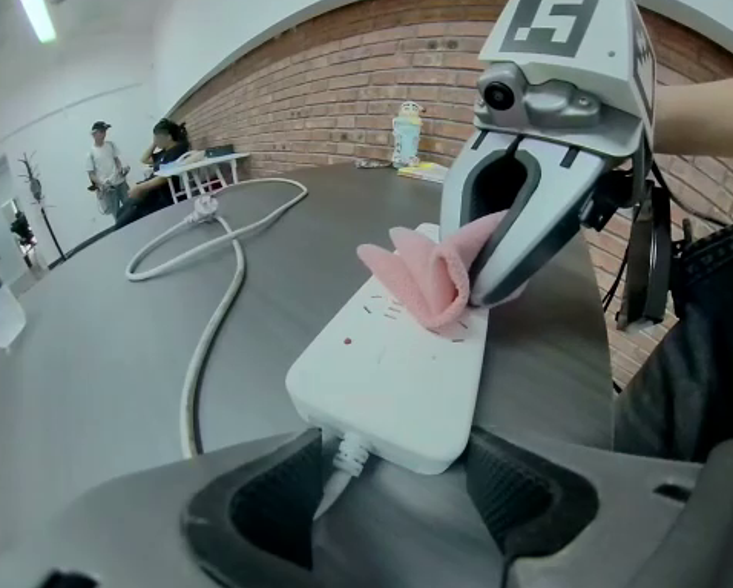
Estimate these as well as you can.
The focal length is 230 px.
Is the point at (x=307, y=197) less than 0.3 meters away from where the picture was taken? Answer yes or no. no
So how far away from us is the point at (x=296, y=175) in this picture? 0.636 meters
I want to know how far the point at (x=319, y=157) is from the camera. 1.170 meters
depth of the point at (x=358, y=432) 0.085 meters
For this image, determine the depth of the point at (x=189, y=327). 0.165 meters
